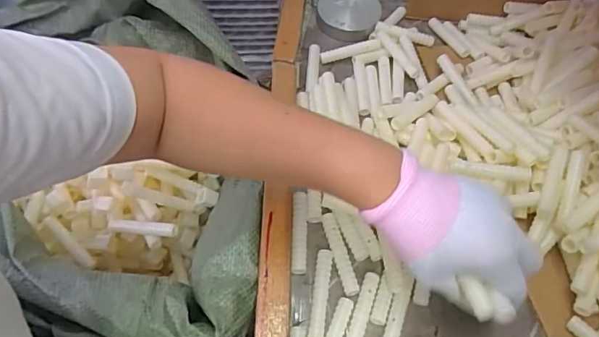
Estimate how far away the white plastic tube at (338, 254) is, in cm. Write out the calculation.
Endpoints: (326, 212), (354, 295)
Actual size ≈ 8.2 cm
Size in the image = √((354 - 326)² + (295 - 212)²) = 88 px
Focal length ≈ 470 px
Distance from the camera = focal length · actual size / size in the image = 470 · 8.2 / 88 = 43.8 cm
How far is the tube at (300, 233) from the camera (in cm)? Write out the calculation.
Endpoints: (299, 191), (298, 274)
Actual size ≈ 8.0 cm
Size in the image = √((299 - 298)² + (274 - 191)²) = 83 px
Distance from the camera = focal length · actual size / size in the image = 470 · 8.0 / 83 = 45.3 cm
